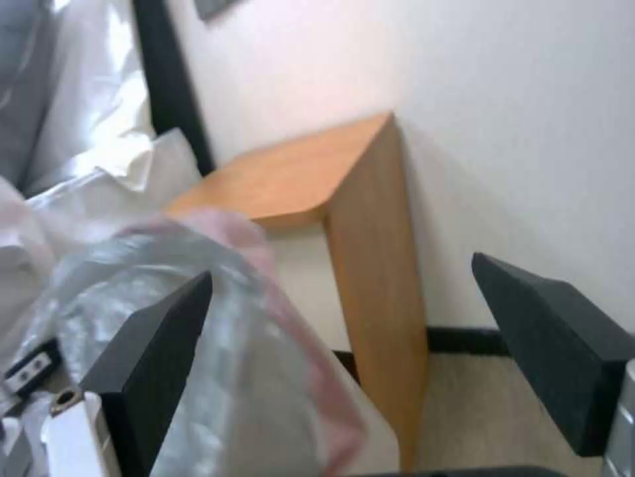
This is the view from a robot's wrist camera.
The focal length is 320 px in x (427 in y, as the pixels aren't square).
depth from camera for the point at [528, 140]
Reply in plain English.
Around 53.7 centimeters.
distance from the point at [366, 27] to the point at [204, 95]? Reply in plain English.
They're about 41.9 centimeters apart.
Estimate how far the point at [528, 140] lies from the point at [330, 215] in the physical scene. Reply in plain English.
Looks like 39.4 centimeters.
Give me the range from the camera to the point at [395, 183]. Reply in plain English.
It's about 58.7 centimeters away.
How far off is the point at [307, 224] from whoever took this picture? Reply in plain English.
Looks like 35.7 centimeters.
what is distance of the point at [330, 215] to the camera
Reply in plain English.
Somewhere near 36.3 centimeters.
